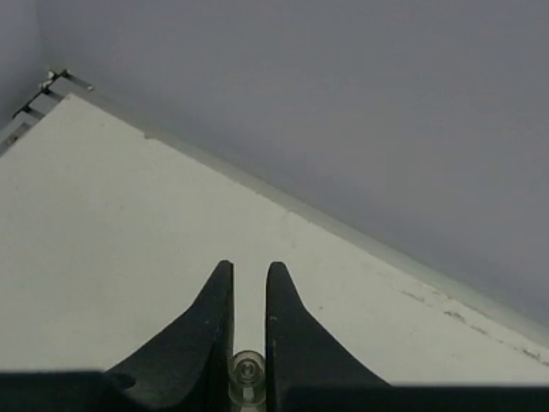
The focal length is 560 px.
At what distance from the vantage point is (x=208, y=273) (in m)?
0.471

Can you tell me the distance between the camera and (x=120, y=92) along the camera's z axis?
1.823 feet

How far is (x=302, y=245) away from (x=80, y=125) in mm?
239

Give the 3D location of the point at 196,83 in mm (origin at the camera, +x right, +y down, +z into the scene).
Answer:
(-69, -108, 495)

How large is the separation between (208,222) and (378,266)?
0.159m

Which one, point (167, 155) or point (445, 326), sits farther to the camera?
point (167, 155)

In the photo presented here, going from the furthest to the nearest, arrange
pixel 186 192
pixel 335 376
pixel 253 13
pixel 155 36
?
pixel 186 192
pixel 155 36
pixel 253 13
pixel 335 376

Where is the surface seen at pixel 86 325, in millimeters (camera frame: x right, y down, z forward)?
(-144, 92, 427)

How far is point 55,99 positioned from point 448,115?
379mm

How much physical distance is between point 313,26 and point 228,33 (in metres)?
0.076

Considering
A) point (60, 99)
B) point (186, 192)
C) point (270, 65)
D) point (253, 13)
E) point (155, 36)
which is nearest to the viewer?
point (253, 13)

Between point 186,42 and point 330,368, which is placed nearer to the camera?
point 330,368

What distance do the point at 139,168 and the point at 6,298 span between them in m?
0.161

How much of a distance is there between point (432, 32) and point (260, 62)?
0.462 feet

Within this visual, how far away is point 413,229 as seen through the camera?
1.654 feet

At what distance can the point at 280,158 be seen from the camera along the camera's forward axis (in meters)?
0.516

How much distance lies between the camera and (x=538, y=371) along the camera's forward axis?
478mm

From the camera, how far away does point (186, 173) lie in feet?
1.720

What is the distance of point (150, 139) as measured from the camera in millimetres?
539

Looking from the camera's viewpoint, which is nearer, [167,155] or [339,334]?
[339,334]

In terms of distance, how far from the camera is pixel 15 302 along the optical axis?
0.426 metres

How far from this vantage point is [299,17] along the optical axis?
397mm

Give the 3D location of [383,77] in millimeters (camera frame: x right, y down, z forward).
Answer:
(79, -92, 401)
